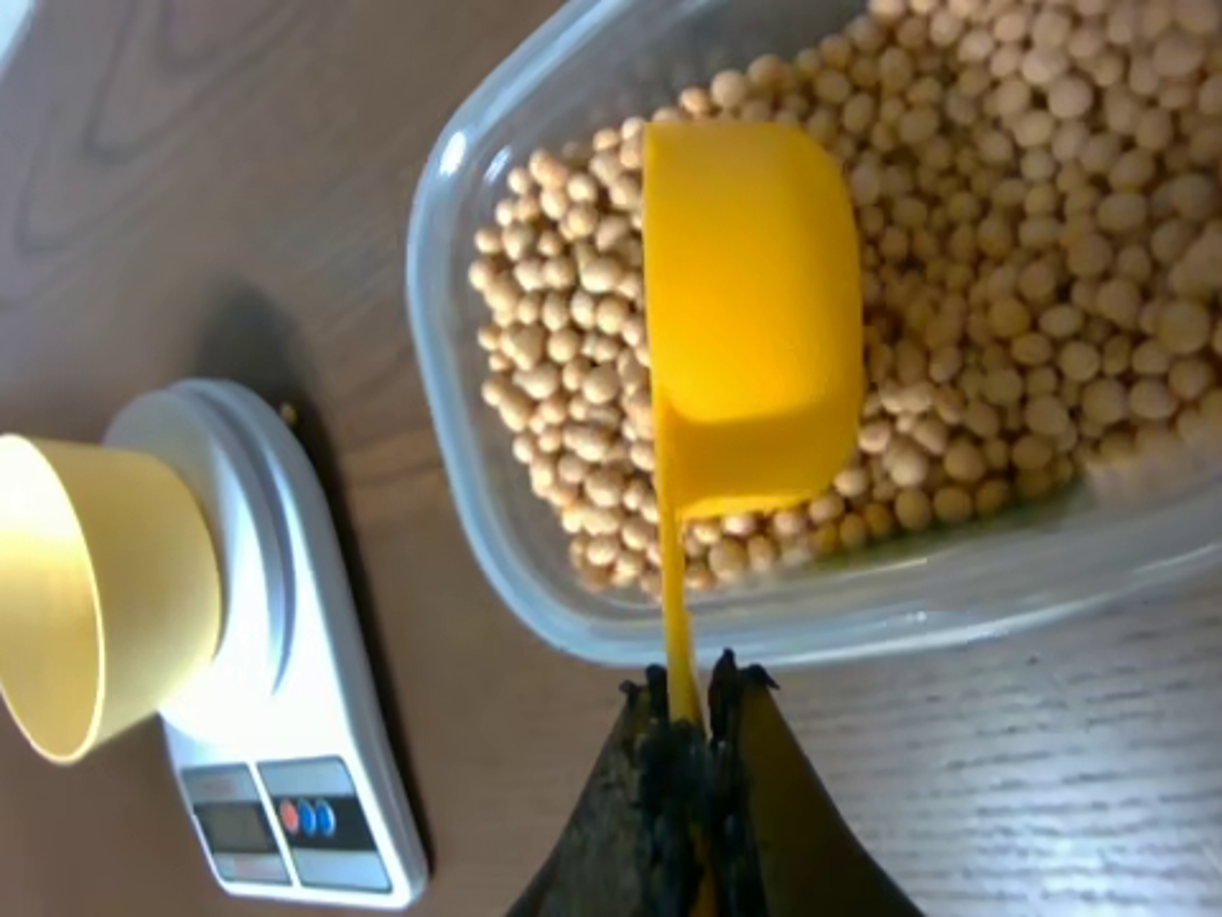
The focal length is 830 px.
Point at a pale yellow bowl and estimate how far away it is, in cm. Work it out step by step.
Location: (90, 543)
Opposite edges: (71, 444), (123, 730)
Span in the image = √((123 - 71)² + (730 - 444)²) = 291 px
Real span ≈ 10.0 cm
Depth = focal length · real span / span in the image = 830 · 10.0 / 291 = 28.5 cm
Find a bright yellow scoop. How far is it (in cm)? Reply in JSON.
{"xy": [752, 281], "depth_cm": 11.4}
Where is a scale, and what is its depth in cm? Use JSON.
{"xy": [278, 742], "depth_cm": 32.4}
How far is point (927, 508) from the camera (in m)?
0.139
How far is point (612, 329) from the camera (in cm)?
16.2
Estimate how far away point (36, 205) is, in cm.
47.1
